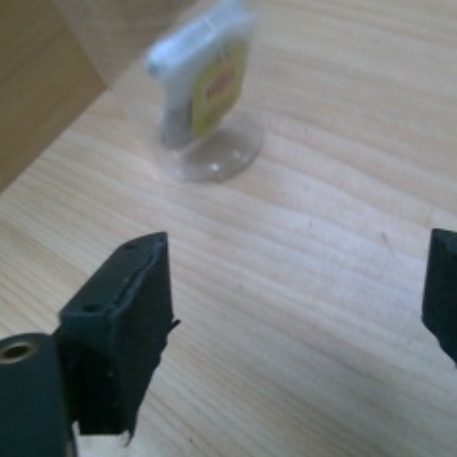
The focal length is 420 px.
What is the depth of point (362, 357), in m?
0.129
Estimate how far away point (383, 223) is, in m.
0.152
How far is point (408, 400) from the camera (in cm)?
12.2
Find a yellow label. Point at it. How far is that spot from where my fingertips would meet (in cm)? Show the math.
Where the fingertips would meet: pixel (296, 252), depth: about 11.2 cm
Yellow label: pixel (218, 84), depth: about 14.1 cm
Forward = object depth - fingertip depth = 14.1 - 11.2 = 2.9 cm
Right of the fingertips: about -2.5 cm
Down from the fingertips: about -5.5 cm
Straight-line distance = sqrt(forward^2 + right^2 + down^2) = sqrt(2.9^2 + (-2.5)^2 + (-5.5)^2) = 6.7 cm
